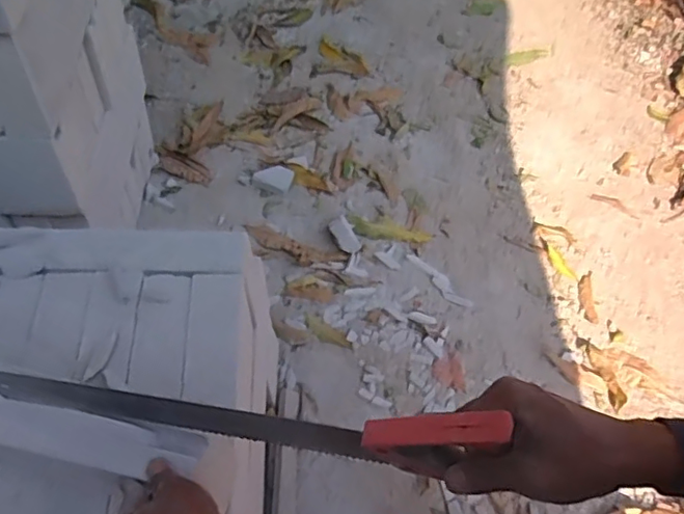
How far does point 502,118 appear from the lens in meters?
2.025

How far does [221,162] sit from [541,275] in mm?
985

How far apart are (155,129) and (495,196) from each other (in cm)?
107.4

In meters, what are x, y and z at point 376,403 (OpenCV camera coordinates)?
(0.080, 0.342, 1.383)

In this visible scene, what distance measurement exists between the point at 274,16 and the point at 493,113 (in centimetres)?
95.1

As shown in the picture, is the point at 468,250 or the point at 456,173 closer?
the point at 468,250

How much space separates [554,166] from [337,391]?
1052 millimetres

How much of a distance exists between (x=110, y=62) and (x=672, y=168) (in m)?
1.636

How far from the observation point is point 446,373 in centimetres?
142.8

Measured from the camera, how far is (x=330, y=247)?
1.609 metres

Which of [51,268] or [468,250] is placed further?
[468,250]

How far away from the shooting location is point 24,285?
0.880 meters

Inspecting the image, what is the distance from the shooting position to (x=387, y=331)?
147.2cm

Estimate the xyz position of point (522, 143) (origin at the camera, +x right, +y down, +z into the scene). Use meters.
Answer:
(0.592, -0.370, 1.962)

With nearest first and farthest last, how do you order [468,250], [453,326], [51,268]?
[51,268]
[453,326]
[468,250]

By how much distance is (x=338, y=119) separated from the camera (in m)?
1.979

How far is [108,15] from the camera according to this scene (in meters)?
1.308

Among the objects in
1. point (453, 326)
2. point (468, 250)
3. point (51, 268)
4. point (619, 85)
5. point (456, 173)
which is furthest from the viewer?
point (619, 85)

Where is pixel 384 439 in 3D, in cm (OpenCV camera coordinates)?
(3.1, 13.4, 43.5)

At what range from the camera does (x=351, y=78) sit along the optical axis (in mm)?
2090

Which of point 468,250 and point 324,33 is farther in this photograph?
point 324,33

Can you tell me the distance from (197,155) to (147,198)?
23.2cm

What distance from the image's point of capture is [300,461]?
126.4cm
